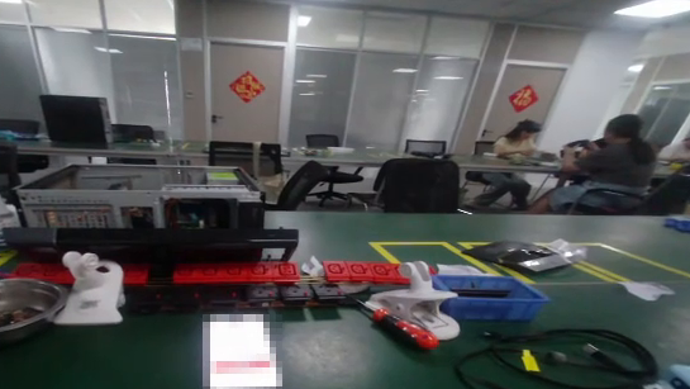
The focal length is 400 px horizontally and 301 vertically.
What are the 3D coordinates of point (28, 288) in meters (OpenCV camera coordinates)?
(-0.409, 0.153, 0.436)

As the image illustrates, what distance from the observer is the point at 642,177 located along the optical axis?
12.565 ft

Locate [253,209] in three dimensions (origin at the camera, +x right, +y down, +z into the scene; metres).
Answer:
(-0.158, 0.033, 0.683)

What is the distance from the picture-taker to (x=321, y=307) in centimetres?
57.0

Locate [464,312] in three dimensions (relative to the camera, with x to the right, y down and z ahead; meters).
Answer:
(0.176, 0.230, 0.577)

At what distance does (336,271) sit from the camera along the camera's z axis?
2.027 feet

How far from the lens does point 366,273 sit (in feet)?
2.048

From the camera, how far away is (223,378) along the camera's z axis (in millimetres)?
351

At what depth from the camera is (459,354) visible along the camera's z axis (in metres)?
0.472

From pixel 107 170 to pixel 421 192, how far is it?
55.57 inches

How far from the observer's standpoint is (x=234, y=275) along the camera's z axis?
0.572 m

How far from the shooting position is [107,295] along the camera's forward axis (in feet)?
1.549

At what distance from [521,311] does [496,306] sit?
0.045 meters

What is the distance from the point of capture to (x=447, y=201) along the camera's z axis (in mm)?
2010
